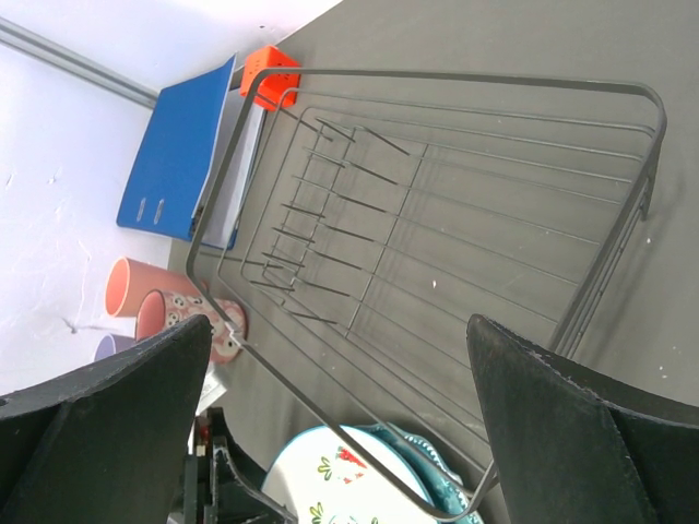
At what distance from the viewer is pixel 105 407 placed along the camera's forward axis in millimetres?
83

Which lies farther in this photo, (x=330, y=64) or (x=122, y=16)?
(x=122, y=16)

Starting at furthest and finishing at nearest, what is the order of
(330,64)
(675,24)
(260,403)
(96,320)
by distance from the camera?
(96,320) > (330,64) > (260,403) > (675,24)

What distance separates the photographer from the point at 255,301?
1.924 feet

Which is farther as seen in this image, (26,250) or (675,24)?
(26,250)

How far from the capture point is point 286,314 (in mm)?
534

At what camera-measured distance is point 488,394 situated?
0.419 ft

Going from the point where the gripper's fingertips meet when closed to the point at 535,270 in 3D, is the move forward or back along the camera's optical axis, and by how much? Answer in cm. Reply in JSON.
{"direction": "forward", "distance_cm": 18.4}

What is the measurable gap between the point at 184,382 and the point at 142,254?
2.709ft

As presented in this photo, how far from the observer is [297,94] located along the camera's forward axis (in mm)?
619

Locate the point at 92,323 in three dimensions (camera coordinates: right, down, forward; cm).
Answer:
(-47.9, 10.8, 79.0)

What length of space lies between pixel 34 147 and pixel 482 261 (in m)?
0.780

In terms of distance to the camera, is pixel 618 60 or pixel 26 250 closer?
pixel 618 60

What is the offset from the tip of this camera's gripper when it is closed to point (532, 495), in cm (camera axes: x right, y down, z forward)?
(4.6, 3.3, -5.1)

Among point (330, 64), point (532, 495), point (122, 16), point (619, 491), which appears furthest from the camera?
point (122, 16)

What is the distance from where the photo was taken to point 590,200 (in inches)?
12.46

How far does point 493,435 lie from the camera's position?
0.124 m

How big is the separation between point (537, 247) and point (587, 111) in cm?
11.2

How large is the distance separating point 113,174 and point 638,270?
2.838ft

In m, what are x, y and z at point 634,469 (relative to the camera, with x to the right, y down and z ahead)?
(0.043, 0.031, 0.064)

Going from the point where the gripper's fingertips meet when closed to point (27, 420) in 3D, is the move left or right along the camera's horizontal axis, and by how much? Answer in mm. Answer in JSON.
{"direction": "left", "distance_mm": 45}

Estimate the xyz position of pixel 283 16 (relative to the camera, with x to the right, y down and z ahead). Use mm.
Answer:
(-98, -371, 632)

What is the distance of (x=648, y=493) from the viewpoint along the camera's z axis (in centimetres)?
6.2

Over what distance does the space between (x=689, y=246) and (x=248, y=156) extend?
0.570 m

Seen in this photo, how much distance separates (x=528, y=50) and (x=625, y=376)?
0.926 ft

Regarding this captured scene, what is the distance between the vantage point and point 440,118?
1.410 feet

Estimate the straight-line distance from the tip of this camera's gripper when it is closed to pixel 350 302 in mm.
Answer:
316
